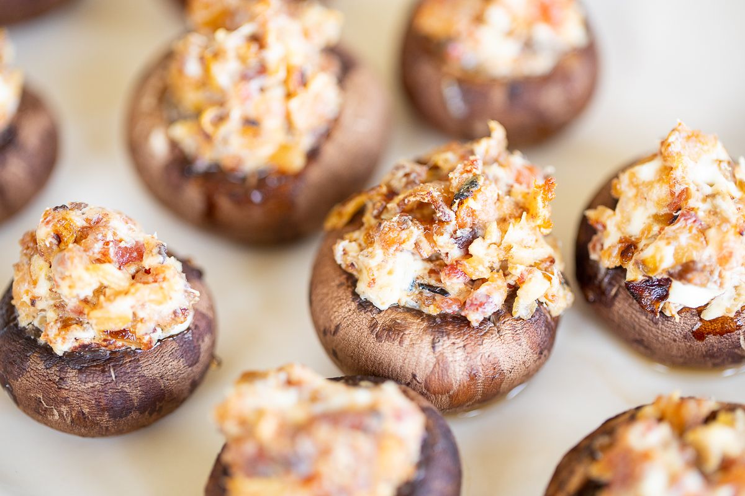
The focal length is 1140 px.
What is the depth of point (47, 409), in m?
0.195
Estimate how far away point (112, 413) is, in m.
0.195
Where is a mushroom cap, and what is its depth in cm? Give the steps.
Pixel: (271, 191)
Endpoints: (141, 175), (380, 151)
Apparent span = sqrt((380 - 141)**2 + (175 - 151)**2) = 240 px
Physical span ~ 4.8 cm
Depth = focal length * physical span / apparent span = 1140 * 4.8 / 240 = 22.8 cm
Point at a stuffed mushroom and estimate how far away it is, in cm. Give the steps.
Pixel: (444, 274)
Endpoints: (369, 375), (528, 160)
Apparent span = sqrt((528 - 369)**2 + (375 - 160)**2) = 267 px
Physical span ~ 4.5 cm
Depth = focal length * physical span / apparent span = 1140 * 4.5 / 267 = 19.2 cm
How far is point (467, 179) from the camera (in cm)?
19.3
